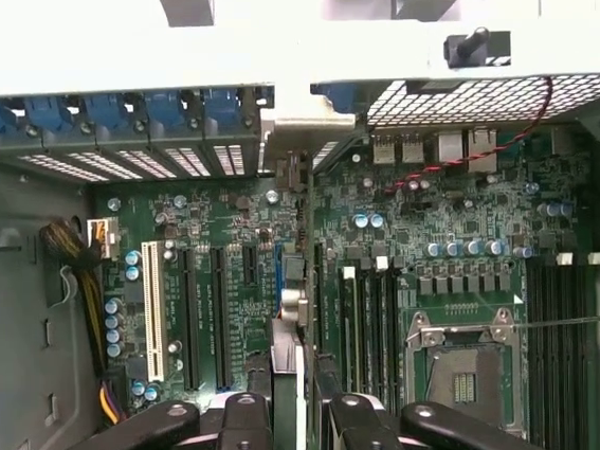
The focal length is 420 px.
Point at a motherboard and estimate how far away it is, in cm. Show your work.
Location: (435, 265)
Edges: (106, 326), (574, 286)
Size in pixels = √((574 − 106)² + (326 − 286)²) = 470 px
Actual size ≈ 30.1 cm
Distance from the camera = focal length × actual size / size in pixels = 420 × 30.1 / 470 = 26.9 cm
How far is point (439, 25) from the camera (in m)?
0.12
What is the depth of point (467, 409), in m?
0.27
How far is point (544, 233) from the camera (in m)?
0.27
